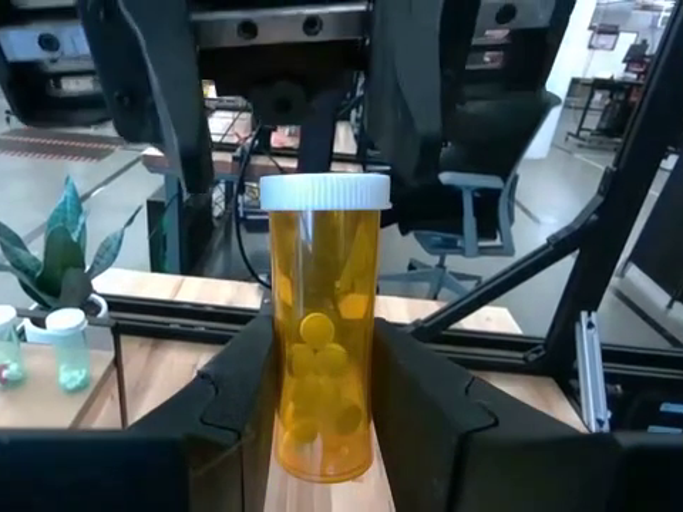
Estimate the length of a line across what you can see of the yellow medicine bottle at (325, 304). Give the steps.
Real span ≈ 6.3 cm
Opposite edges: (325, 174), (325, 482)
Span in pixels = 482 − 174 = 308 px
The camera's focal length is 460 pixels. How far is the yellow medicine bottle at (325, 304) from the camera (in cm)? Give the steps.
Depth = focal length × real span / span in pixels = 460 × 6.3 / 308 = 9.4 cm
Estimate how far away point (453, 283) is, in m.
2.281
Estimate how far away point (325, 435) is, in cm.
9.4
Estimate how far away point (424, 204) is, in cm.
201.7
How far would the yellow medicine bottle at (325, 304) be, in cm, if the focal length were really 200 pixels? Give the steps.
Depth = focal length × real span / span in pixels = 200 × 6.3 / 308 = 4.1 cm
